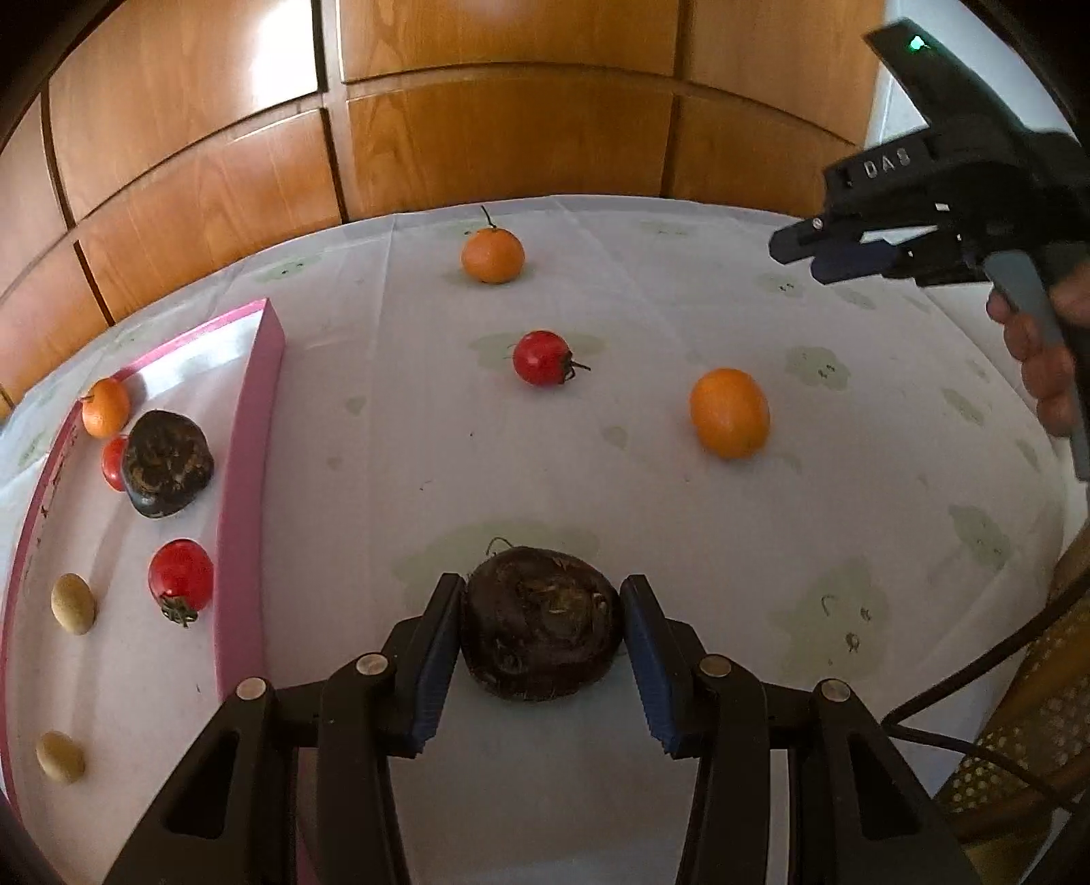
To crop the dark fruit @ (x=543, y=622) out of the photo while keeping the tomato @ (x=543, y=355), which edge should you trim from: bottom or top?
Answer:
bottom
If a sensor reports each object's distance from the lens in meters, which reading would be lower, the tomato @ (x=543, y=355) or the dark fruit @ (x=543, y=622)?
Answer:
the dark fruit
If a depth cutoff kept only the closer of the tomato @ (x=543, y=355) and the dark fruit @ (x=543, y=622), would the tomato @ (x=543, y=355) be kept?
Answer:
no
